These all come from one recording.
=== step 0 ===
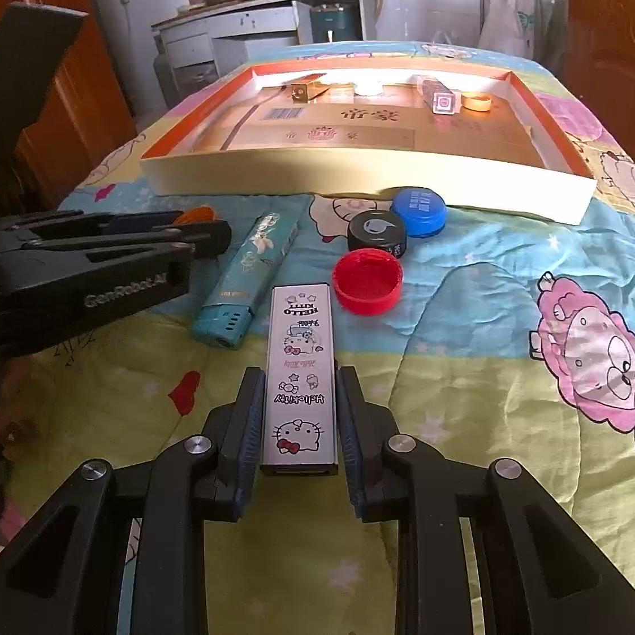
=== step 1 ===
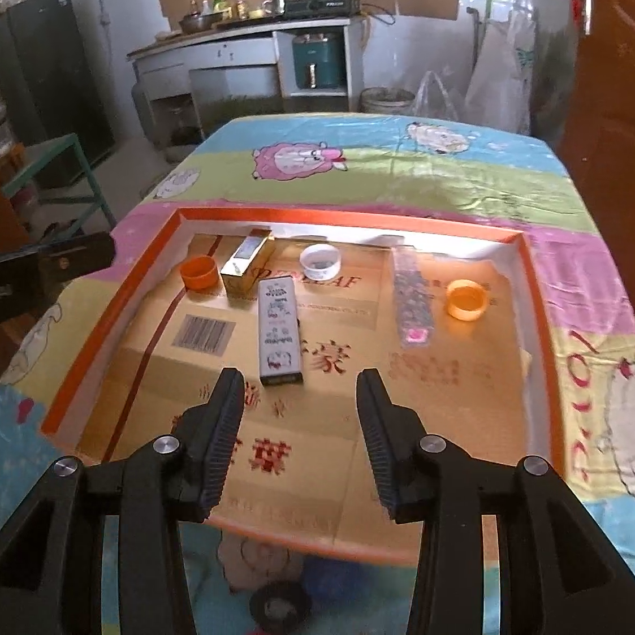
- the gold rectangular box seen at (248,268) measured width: 0.028 m
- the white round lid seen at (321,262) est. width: 0.032 m
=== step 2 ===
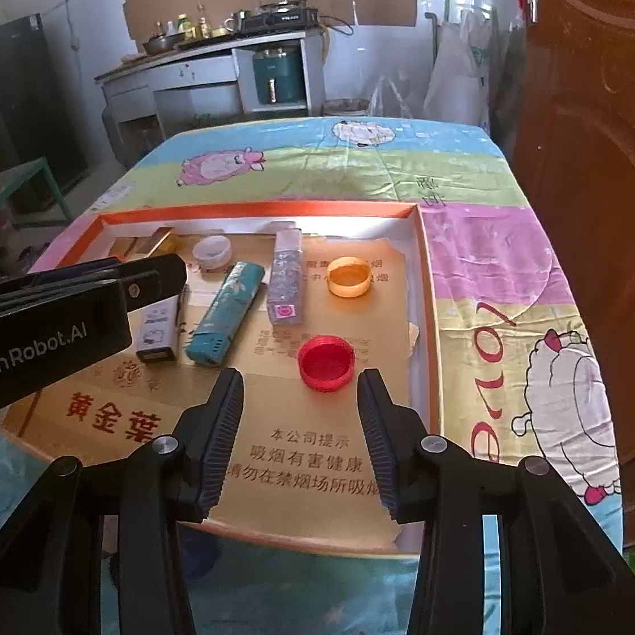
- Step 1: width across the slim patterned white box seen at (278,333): 0.026 m
